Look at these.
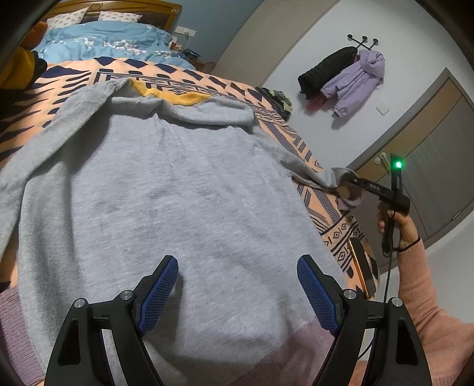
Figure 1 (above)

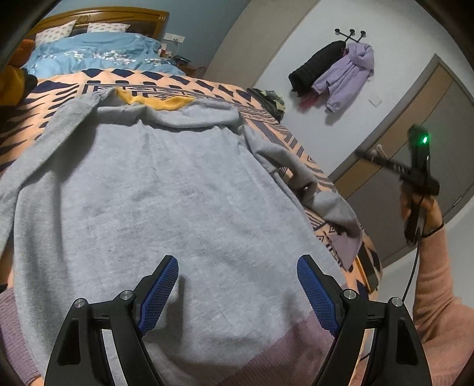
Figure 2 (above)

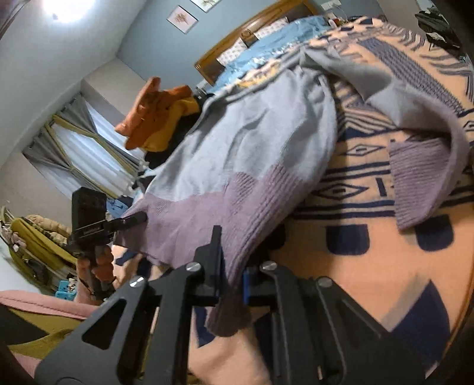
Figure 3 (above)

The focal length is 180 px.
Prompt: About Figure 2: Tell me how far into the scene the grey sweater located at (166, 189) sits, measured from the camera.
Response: roughly 17.2 centimetres

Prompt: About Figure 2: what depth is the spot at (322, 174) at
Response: roughly 46.5 centimetres

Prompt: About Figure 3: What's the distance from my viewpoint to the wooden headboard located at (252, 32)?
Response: roughly 156.9 centimetres

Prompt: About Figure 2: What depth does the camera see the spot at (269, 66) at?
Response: roughly 138.4 centimetres

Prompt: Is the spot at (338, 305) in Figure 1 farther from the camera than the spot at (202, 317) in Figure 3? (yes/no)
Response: no

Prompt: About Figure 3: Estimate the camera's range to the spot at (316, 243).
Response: roughly 11.5 centimetres

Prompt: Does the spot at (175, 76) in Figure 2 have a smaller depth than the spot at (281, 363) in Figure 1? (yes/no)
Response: no

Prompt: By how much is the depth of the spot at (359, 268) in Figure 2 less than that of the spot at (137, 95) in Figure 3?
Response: 219.7 centimetres

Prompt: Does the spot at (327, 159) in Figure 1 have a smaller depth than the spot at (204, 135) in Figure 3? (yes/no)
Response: no

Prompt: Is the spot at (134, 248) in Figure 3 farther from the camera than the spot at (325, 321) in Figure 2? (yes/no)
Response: yes

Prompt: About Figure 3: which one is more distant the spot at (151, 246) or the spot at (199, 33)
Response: the spot at (199, 33)

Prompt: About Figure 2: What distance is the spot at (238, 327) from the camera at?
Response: roughly 12.7 centimetres

